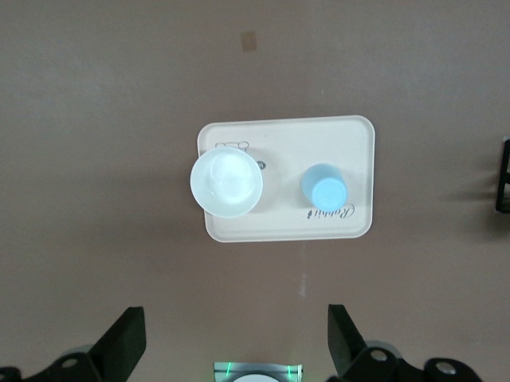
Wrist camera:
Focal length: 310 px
[request] What's the vertical misalignment between the gripper heading and the white bowl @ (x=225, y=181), seen in the wrist cam?
A. up 5 cm
B. down 5 cm
[reply] A
[request] The light blue cup left of the gripper?
A. Yes
B. No
[reply] B
[request] In the gripper's own frame, what's the up/down move from the current aim to the light blue cup?
A. down 5 cm
B. up 5 cm
[reply] B
[request] In which lateral direction, left or right, does the white bowl sit relative to the gripper?
A. left
B. right
[reply] A
[request] The light blue cup — how far ahead of the fingertips along the approach axis?
A. 17 cm
B. 31 cm
[reply] B
[request] Tell me the distance from the viewpoint to the white bowl.
A. 84 cm
B. 23 cm
C. 55 cm
D. 36 cm
[reply] C
